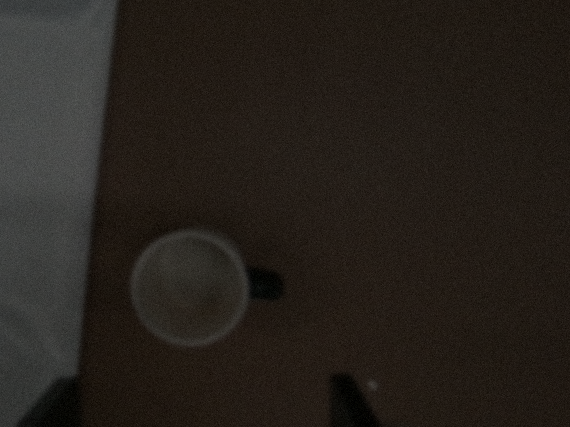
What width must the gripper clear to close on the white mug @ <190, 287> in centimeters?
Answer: 9.8 cm
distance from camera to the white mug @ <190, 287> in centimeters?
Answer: 42.7 cm
